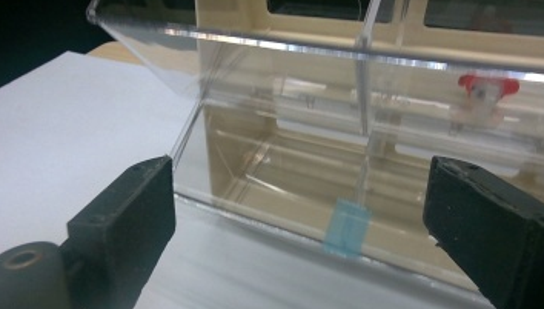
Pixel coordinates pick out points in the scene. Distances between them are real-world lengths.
direct distance pixel (40, 232)–pixel (109, 292): 31.4 centimeters
pixel (109, 292) camera distance: 6.5 centimeters
pixel (103, 2) camera range: 16.4 centimeters
real distance pixel (498, 294) to pixel (314, 292): 19.4 centimeters
depth excess of pixel (40, 232) over pixel (314, 292): 6.0 centimeters
